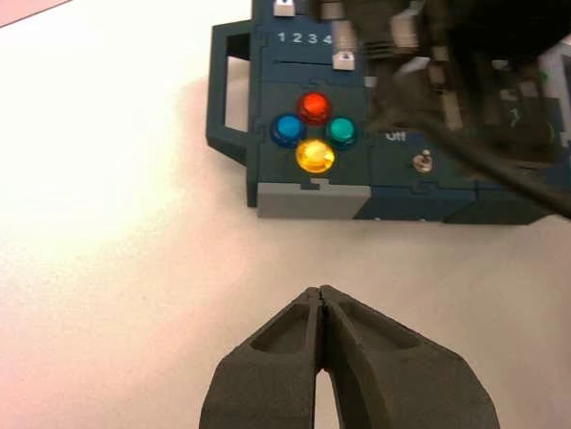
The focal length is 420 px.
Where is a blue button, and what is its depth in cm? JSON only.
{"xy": [289, 126], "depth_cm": 36.4}
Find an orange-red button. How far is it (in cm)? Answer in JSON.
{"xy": [315, 104], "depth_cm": 37.1}
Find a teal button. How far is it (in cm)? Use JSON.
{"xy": [342, 133], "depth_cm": 36.7}
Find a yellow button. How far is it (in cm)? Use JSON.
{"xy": [315, 152], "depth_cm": 36.0}
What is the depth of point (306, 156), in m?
0.359
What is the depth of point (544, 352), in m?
0.434
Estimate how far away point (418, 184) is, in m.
0.372
